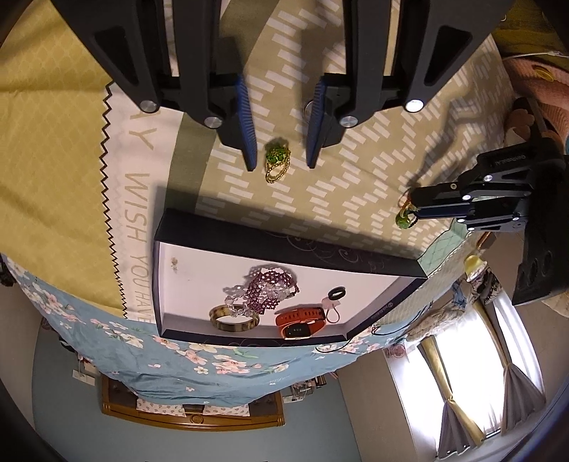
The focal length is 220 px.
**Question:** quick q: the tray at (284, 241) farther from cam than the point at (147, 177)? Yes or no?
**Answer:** yes

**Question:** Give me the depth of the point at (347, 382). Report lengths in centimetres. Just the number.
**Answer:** 212.1

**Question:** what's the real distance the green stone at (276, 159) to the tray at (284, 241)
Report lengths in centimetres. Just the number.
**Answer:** 6.8

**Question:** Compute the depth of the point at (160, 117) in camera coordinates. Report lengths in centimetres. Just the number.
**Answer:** 10.0

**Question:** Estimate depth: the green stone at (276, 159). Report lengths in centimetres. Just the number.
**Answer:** 12.5

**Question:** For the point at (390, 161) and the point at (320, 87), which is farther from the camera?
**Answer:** point at (390, 161)

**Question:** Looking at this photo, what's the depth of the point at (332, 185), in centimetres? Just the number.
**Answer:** 15.4

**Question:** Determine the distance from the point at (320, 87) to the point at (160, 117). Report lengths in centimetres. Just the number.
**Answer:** 8.9

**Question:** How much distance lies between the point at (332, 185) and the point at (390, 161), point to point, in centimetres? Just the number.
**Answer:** 5.0

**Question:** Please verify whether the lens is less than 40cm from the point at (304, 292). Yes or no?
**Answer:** yes

